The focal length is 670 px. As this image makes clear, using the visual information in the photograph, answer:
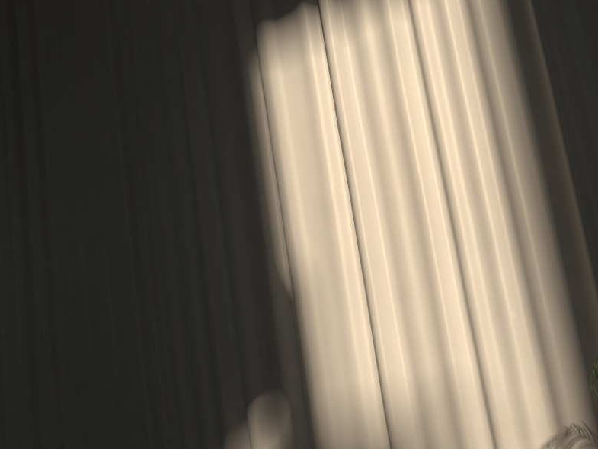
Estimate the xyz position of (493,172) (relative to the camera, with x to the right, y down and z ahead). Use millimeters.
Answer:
(1232, -318, 4419)

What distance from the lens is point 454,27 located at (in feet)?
15.6

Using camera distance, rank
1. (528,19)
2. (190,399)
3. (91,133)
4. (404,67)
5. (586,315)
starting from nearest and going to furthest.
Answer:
(586,315) → (528,19) → (404,67) → (190,399) → (91,133)

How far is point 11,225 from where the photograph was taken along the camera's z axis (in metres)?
6.83

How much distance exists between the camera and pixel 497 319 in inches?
164

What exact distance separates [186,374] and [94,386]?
1048 mm

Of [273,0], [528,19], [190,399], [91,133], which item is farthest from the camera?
[91,133]

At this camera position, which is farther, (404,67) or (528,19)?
(404,67)

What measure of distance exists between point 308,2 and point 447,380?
3034mm

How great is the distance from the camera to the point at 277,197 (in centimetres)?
527

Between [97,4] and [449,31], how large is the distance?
11.7 ft

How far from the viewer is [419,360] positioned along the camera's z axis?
14.3 ft

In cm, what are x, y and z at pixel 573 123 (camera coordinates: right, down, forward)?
(164, -59, 423)

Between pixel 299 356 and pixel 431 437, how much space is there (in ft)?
3.83

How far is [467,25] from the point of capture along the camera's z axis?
475 cm

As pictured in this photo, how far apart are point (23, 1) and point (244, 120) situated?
130 inches

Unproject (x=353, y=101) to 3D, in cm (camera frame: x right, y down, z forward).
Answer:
(39, -87, 504)

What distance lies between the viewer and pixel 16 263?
6543mm

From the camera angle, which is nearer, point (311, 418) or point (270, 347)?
point (311, 418)

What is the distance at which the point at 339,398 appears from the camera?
15.0 feet

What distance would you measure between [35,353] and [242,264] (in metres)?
2.56

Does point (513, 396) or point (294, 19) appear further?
point (294, 19)

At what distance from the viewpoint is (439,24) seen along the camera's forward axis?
4816 millimetres
